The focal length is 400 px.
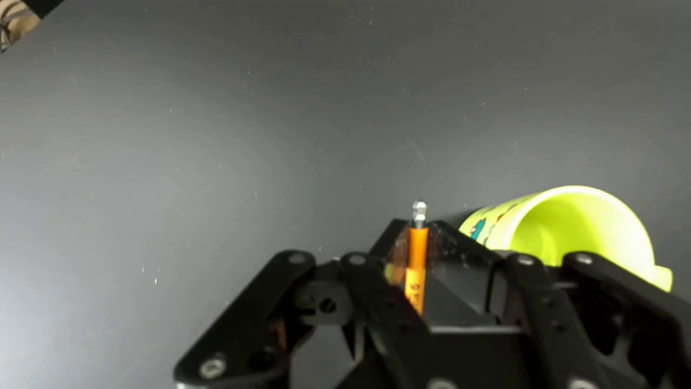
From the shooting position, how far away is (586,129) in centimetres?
33.0

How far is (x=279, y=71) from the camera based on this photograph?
32.2 cm

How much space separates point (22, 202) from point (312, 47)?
252 millimetres

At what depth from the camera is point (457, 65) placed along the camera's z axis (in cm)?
33.0

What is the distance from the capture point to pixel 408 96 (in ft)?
1.066

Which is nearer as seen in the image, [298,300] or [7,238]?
[298,300]

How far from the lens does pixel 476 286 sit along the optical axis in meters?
0.109

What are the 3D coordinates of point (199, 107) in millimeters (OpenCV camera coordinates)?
(-118, -71, 315)

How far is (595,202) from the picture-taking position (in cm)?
23.1

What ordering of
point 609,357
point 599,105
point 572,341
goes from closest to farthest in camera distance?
1. point 572,341
2. point 609,357
3. point 599,105

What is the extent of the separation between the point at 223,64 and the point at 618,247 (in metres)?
0.307

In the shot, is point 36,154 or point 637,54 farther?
point 637,54

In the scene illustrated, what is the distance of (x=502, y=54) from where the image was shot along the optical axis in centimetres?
33.3

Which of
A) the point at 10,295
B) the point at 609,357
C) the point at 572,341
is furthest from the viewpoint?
the point at 10,295

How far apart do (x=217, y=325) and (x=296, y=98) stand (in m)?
0.251

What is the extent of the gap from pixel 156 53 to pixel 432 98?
0.226 metres

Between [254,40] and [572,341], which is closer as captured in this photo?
[572,341]

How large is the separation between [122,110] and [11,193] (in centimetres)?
10.2

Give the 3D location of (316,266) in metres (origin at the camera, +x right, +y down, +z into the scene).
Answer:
(-0.009, 0.022, 0.122)

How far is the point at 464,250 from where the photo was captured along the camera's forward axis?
0.436ft

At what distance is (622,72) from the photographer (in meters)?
0.337

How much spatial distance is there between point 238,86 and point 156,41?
2.98 inches

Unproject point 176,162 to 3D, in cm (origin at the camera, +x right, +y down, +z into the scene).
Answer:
(-13.3, -2.7, 30.9)
